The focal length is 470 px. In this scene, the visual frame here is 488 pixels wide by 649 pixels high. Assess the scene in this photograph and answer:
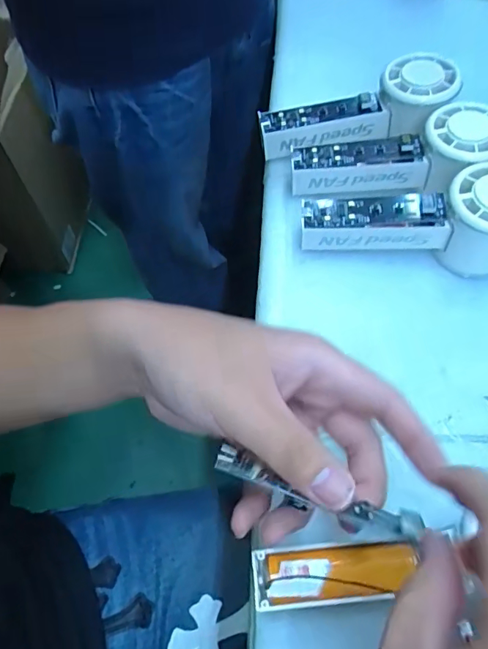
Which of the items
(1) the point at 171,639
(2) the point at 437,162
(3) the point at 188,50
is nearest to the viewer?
(2) the point at 437,162

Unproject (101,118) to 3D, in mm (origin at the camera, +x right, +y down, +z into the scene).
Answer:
(-132, -191, 435)

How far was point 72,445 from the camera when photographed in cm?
107.4

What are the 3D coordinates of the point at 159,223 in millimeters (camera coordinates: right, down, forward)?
(-109, -131, 612)

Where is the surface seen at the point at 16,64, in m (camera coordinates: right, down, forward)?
(-0.423, -0.484, 0.875)

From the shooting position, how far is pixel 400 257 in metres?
0.34

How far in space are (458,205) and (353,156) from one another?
8.5cm

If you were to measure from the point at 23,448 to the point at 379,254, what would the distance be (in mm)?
999

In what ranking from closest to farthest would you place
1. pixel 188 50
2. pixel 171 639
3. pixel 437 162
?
pixel 437 162 < pixel 171 639 < pixel 188 50

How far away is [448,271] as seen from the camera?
0.34 m

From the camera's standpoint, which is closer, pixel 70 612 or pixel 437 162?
pixel 437 162

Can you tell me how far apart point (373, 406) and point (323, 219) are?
15.3 cm

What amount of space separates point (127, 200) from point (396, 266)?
1.141ft

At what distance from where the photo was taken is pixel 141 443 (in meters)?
1.04

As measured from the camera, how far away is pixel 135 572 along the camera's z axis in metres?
0.40

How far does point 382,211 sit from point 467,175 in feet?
0.20

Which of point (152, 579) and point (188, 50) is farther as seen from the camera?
point (188, 50)

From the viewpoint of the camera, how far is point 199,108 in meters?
0.48

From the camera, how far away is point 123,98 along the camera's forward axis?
1.377 feet

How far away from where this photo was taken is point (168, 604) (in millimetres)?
391

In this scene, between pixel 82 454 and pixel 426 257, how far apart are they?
924mm

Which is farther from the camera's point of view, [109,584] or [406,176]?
[109,584]

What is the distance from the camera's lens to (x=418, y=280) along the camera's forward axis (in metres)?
0.34
